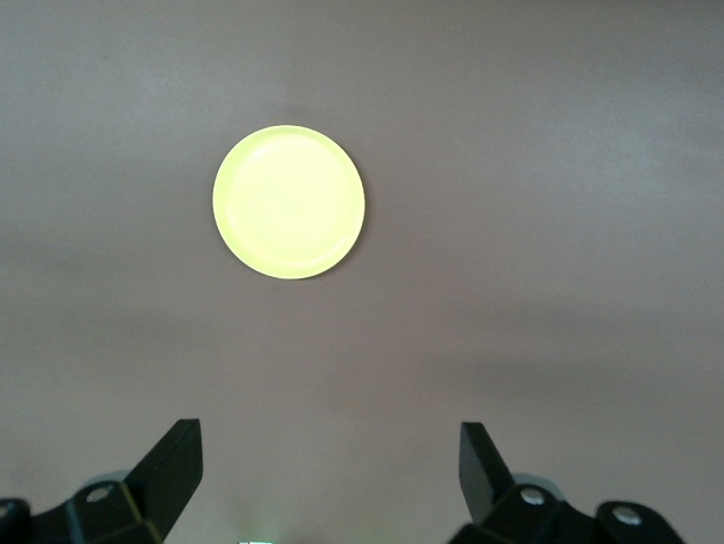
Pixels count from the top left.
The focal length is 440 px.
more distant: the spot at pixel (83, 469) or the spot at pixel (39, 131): spot at pixel (83, 469)
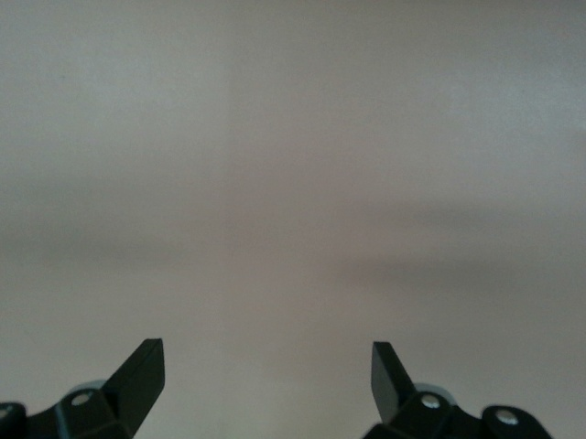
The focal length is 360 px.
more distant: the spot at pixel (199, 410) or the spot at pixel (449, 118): spot at pixel (199, 410)
